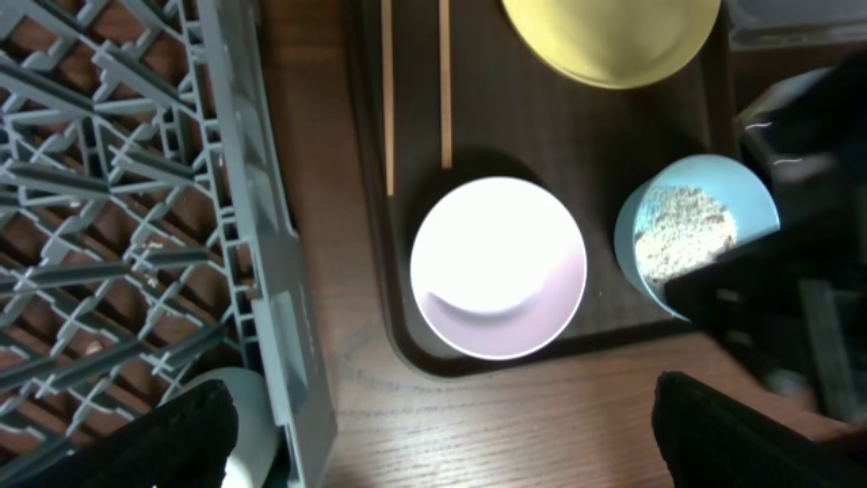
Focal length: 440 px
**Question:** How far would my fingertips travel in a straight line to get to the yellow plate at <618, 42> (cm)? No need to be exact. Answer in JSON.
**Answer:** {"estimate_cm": 35}

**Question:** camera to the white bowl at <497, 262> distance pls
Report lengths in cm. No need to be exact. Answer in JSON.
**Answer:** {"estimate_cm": 33}

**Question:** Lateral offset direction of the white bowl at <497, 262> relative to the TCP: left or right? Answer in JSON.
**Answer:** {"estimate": "right"}

